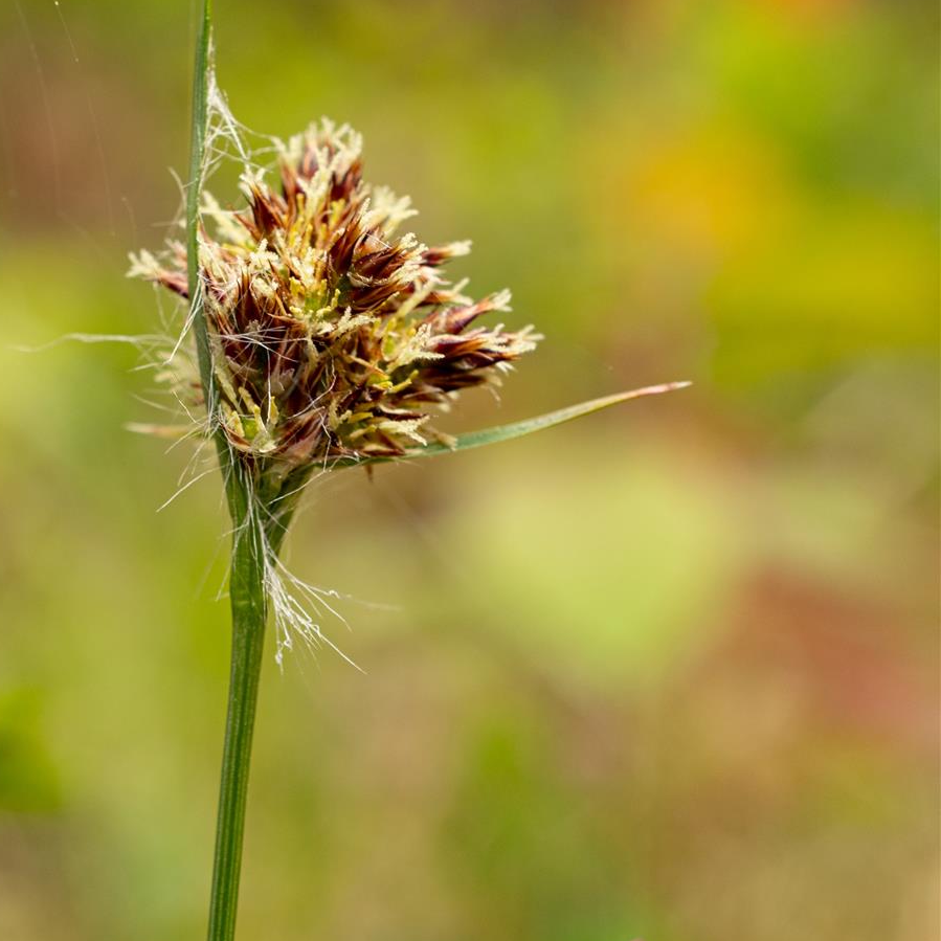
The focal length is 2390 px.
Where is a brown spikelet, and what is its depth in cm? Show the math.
Pixel: (333, 317)
Edge pixels: (254, 181), (405, 449)
Size in pixels = √((405 − 254)² + (449 − 181)²) = 308 px
Physical size ≈ 1.3 cm
Distance = focal length × physical size / size in pixels = 2390 × 1.3 / 308 = 10.1 cm
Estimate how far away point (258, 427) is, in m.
0.098
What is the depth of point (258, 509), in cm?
9.9
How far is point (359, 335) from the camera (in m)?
0.102
